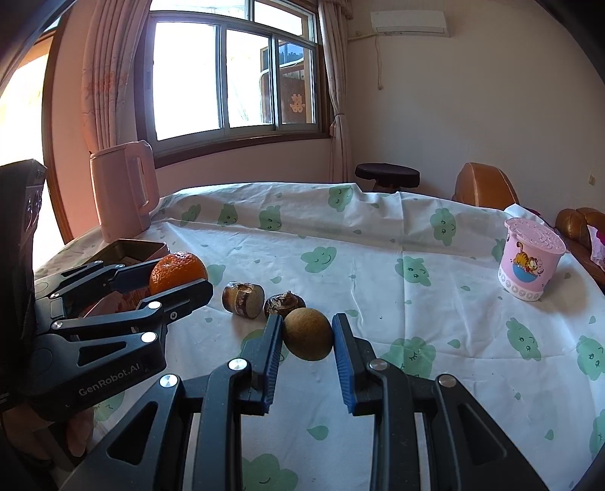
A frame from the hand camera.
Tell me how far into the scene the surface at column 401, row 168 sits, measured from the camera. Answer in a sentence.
The depth of the surface at column 401, row 168 is 186 cm.
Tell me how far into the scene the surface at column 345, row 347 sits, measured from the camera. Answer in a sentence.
The depth of the surface at column 345, row 347 is 9 cm.
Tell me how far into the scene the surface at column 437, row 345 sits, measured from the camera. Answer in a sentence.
The depth of the surface at column 437, row 345 is 17 cm.
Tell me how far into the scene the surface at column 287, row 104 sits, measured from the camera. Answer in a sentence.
The depth of the surface at column 287, row 104 is 172 cm.
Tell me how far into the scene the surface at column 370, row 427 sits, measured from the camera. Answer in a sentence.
The depth of the surface at column 370, row 427 is 12 cm.
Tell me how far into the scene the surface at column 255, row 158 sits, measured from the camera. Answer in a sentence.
The depth of the surface at column 255, row 158 is 152 cm.
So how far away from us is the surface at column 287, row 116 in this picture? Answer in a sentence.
In camera coordinates, the surface at column 287, row 116 has a depth of 177 cm.
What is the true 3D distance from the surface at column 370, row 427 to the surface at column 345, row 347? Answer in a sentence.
The direct distance between the surface at column 370, row 427 and the surface at column 345, row 347 works out to 9 cm.
